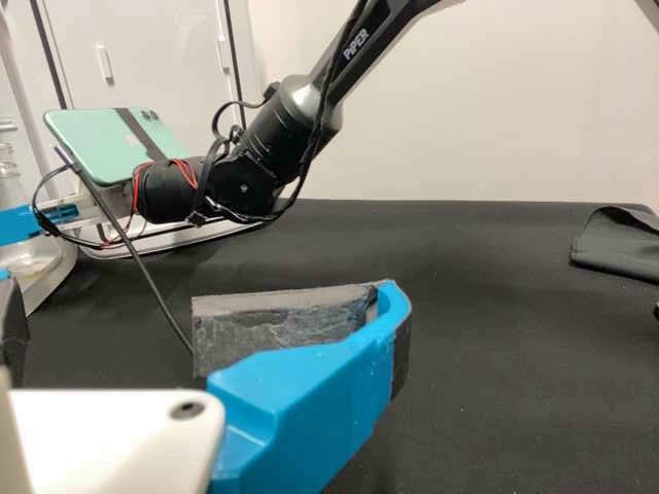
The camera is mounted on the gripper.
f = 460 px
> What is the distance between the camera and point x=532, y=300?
~47 cm
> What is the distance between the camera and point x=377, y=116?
~69 cm
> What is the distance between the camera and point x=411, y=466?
~30 cm
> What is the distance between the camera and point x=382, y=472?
~30 cm
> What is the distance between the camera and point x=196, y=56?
~57 cm
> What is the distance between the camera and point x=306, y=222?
~69 cm
